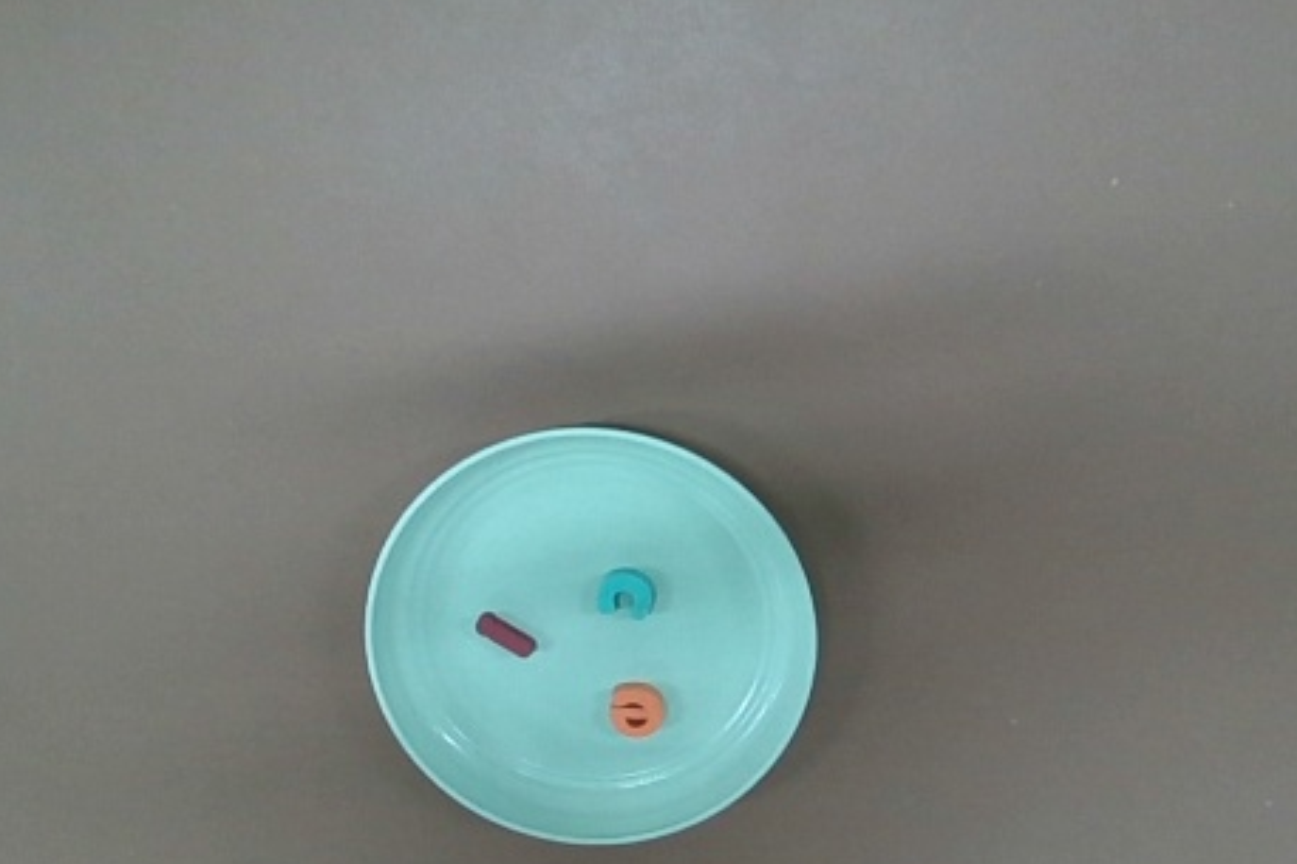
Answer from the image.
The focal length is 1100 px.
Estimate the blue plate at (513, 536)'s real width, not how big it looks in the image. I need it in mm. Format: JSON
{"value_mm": 199}

